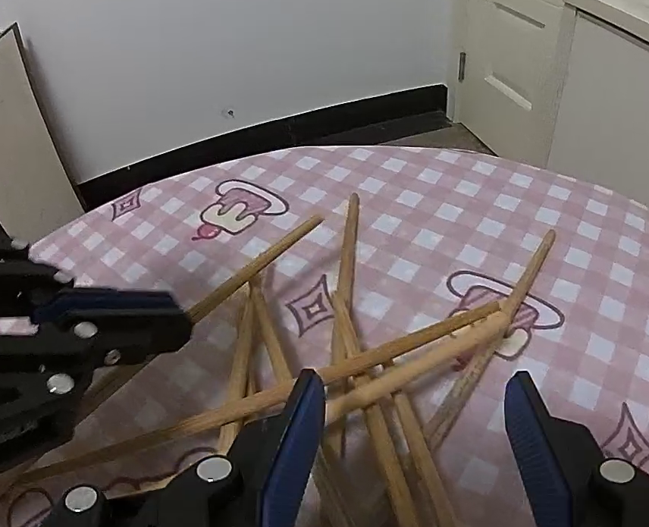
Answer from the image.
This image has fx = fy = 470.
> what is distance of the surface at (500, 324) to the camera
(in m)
Its depth is about 0.181 m.
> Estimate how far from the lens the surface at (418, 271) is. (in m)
Looks like 0.213 m.
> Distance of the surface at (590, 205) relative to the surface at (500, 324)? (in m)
roughly 0.107 m
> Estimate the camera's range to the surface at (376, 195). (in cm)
25.5 cm, roughly.
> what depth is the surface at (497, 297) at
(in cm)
Roughly 19.5 cm from the viewpoint.
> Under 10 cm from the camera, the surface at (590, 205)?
no
